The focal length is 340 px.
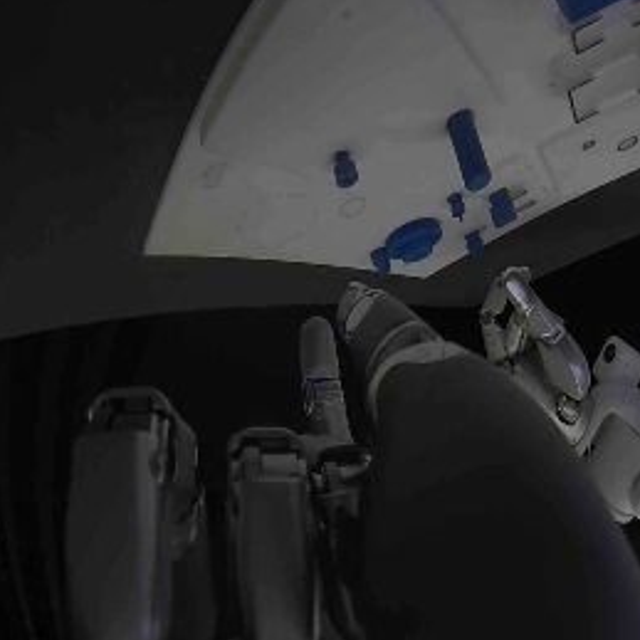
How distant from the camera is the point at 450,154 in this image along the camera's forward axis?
214 mm

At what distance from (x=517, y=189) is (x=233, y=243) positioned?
26.3cm

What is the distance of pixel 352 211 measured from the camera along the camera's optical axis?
0.283 m

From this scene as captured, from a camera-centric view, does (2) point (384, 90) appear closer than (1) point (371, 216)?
Yes

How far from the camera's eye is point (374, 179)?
0.739ft

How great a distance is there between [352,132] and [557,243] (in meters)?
0.469

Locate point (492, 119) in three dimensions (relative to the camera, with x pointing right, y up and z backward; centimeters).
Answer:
(10.3, 10.8, -18.4)

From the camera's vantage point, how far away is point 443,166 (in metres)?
0.227

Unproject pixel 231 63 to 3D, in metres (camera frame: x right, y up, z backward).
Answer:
(-0.043, 0.093, -0.137)

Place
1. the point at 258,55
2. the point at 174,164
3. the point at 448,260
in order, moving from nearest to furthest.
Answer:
the point at 258,55, the point at 174,164, the point at 448,260

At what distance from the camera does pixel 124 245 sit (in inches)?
9.22

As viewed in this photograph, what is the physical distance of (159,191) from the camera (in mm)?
205

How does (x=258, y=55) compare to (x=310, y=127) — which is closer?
(x=258, y=55)

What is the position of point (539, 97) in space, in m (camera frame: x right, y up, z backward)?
(0.139, 0.131, -0.180)

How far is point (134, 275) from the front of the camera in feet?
0.886

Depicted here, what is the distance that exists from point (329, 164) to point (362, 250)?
162 mm

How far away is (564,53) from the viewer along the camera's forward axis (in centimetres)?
14.3

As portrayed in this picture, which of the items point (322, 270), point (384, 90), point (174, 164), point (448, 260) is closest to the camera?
point (384, 90)

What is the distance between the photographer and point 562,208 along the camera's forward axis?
353 millimetres

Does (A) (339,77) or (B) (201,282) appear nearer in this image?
(A) (339,77)

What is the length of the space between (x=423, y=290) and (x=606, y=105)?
40.4 cm

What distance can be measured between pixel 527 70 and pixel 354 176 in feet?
0.394

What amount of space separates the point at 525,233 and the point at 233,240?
38.4 cm
